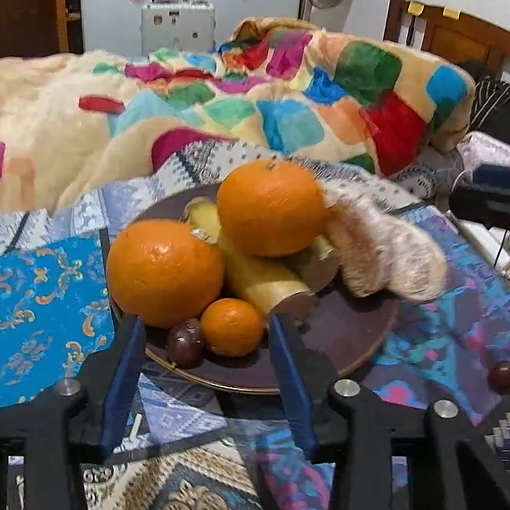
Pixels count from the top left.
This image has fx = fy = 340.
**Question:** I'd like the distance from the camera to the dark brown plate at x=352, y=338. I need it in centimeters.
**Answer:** 18.2 cm.

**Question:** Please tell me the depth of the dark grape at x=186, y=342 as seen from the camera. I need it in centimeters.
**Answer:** 16.7 cm.

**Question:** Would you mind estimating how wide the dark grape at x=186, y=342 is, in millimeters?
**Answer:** 19 mm.

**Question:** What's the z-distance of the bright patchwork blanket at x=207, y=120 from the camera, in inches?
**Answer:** 20.7 in.

